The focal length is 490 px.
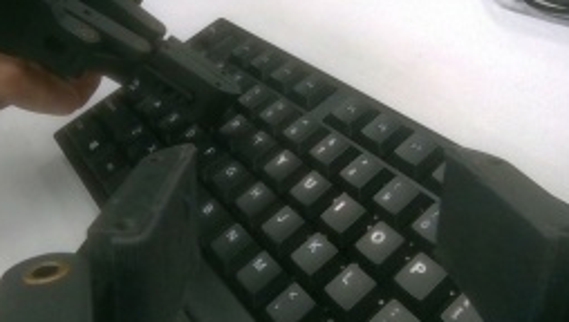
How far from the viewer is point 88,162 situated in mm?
253

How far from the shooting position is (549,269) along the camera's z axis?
2.74 inches

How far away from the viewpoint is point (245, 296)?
0.589ft

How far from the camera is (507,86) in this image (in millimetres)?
239

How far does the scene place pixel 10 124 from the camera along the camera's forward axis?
32.4 centimetres

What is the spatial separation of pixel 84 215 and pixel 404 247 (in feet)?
0.545

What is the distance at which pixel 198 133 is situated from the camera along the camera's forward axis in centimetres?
24.1

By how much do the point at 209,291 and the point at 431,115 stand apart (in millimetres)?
135

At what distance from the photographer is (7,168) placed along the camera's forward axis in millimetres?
294

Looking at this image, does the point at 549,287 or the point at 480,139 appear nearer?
the point at 549,287

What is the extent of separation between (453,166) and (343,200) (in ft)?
0.322

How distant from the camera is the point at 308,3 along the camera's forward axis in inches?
13.14

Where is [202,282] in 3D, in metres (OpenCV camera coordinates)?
(-0.031, 0.046, 0.186)

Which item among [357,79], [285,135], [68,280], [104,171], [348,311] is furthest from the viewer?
[357,79]

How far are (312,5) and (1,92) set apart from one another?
0.204m

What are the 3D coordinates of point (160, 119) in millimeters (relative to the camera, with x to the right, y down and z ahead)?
(-66, -22, 258)

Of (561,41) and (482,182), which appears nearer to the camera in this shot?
(482,182)

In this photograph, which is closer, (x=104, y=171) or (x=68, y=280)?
(x=68, y=280)

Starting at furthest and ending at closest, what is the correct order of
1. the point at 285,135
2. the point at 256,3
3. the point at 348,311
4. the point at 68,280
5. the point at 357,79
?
1. the point at 256,3
2. the point at 357,79
3. the point at 285,135
4. the point at 348,311
5. the point at 68,280

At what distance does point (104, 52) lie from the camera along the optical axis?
193mm

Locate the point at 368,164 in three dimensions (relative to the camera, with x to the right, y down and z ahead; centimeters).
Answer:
(3.4, 0.1, 19.9)

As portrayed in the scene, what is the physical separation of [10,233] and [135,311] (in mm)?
224

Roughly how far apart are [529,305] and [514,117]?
17.2 cm
